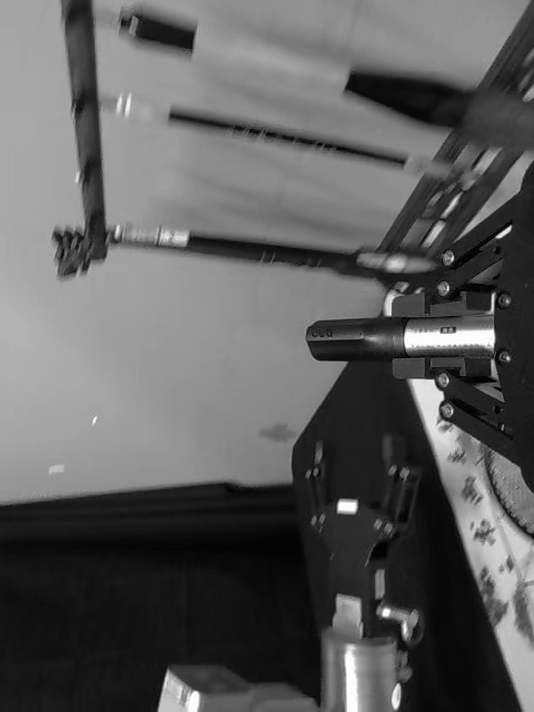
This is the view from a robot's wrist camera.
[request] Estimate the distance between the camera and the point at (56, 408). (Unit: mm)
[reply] 681
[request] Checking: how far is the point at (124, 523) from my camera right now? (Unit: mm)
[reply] 888
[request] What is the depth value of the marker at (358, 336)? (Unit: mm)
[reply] 162
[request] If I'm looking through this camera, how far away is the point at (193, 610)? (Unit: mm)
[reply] 871
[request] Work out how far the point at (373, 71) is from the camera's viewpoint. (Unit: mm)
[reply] 238
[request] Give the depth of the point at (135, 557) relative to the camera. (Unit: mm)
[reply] 911
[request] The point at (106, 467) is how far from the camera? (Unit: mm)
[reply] 861
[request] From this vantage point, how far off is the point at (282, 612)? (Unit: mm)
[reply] 905
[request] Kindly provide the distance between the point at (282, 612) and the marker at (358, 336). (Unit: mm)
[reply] 916
